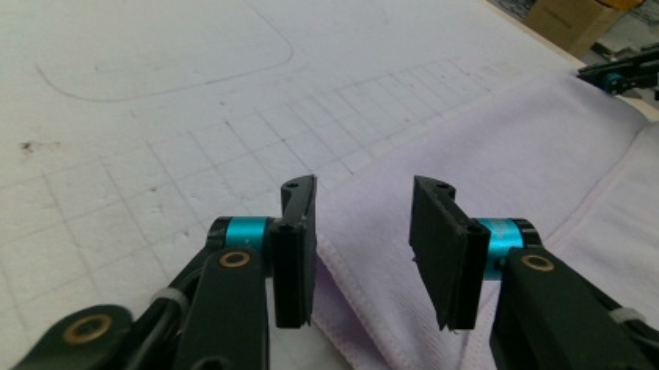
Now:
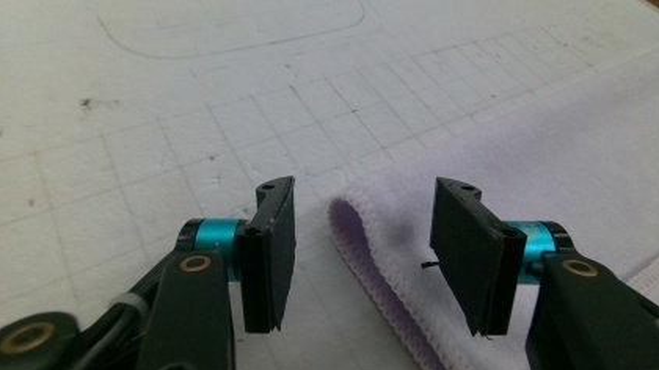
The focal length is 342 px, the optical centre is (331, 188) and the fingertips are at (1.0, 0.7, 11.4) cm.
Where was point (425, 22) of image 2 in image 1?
[347, 58]
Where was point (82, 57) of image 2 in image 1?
[20, 103]
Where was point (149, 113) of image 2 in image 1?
[91, 152]
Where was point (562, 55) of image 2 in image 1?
[465, 83]
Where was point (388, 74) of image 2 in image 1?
[314, 106]
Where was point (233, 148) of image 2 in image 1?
[173, 179]
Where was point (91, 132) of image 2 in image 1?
[33, 173]
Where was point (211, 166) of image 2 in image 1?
[152, 197]
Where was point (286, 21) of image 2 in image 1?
[220, 62]
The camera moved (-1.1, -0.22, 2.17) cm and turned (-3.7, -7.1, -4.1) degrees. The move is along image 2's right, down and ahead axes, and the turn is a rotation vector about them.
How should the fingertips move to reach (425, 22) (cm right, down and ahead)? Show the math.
Match in image 1: (347, 58)
Lens distortion: small, but the point shifts too little to triangulate reliably
Depth ≈ 22.1 cm
Right of the camera = (x - centre x) * depth / focal length = (425 - 331) * 22.1 / 342 = 6.1 cm
Down from the camera = (y - centre y) * depth / focal length = (22 - 188) * 22.1 / 342 = -10.7 cm
Offset = (right, down, depth) - fingertips = (6.1, -10.7, 22.1) - (1.0, 0.7, 11.4) = (5.1, -11.4, 10.7) cm
Between the fingers? no
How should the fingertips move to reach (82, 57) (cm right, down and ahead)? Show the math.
Match in image 1: (20, 103)
Lens distortion: small, but the point shifts too little to triangulate reliably
Depth ≈ 14.0 cm
Right of the camera = (x - centre x) * depth / focal length = (82 - 331) * 14.0 / 342 = -10.2 cm
Down from the camera = (y - centre y) * depth / focal length = (57 - 188) * 14.0 / 342 = -5.4 cm
Offset = (right, down, depth) - fingertips = (-10.2, -5.4, 14.0) - (1.0, 0.7, 11.4) = (-11.2, -6.1, 2.6) cm
Between the fingers? no
